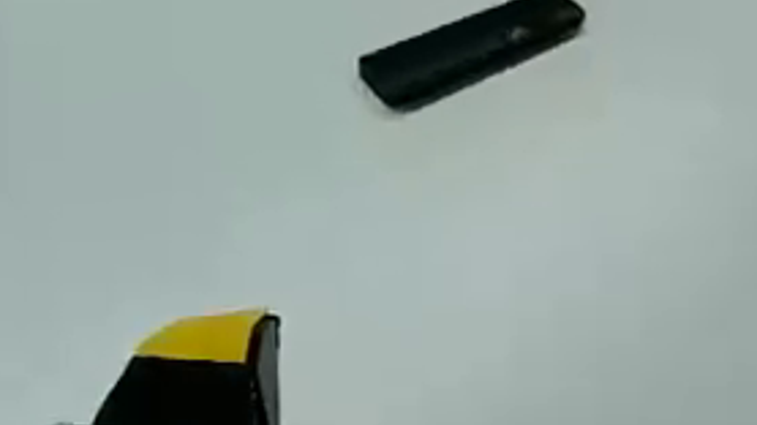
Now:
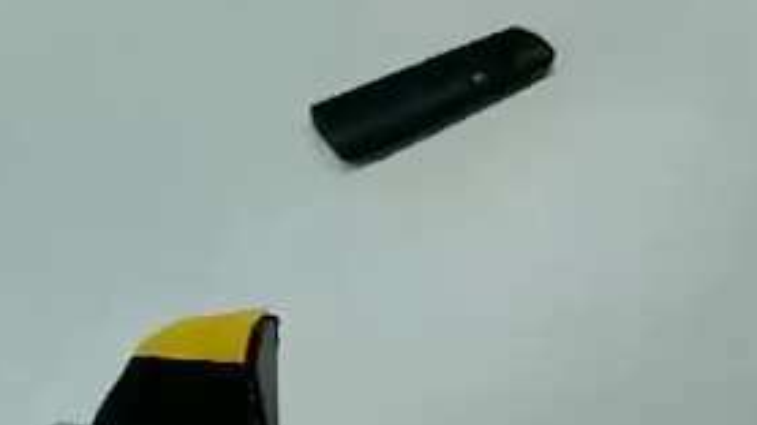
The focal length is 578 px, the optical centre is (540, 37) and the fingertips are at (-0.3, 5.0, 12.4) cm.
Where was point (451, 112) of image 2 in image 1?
[489, 63]
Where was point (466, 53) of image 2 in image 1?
[502, 12]
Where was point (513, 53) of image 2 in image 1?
[545, 13]
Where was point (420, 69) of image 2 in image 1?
[458, 26]
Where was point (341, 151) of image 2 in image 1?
[386, 98]
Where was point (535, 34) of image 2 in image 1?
out of view
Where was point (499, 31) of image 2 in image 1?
out of view
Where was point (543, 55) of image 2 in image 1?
[574, 16]
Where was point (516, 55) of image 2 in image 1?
[548, 15]
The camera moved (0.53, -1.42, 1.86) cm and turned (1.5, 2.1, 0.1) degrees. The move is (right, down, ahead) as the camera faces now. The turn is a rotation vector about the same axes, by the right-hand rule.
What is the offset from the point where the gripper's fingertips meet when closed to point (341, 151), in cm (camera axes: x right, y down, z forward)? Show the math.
In image 1: (386, 98)
Lens distortion: too large to triangulate
Estimated depth ≈ 25.8 cm
Right of the camera ≈ -9.4 cm
Down from the camera ≈ 5.4 cm
From the fingertips = (right, down, depth) − fingertips = (-9.4, 5.4, 25.8) − (-0.3, 5.0, 12.4) = (-9.1, 0.4, 13.4) cm
Would the fingertips close on that exact spot? no
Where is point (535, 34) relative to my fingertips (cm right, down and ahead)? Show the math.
In image 1: out of view, so can't triangulate
Estimated depth ≈ 36.7 cm
Right of the camera = (x − centre x) × depth ÷ focal length = (535 − 540) × 36.7 ÷ 578 = -0.3 cm
Down from the camera = (y − centre y) × depth ÷ focal length = (34 − 37) × 36.7 ÷ 578 = -0.2 cm
From the fingertips = (right, down, depth) − fingertips = (-0.3, -0.2, 36.7) − (-0.3, 5.0, 12.4) = (0.0, -5.2, 24.3) cm
Would the fingertips close on that exact spot? no
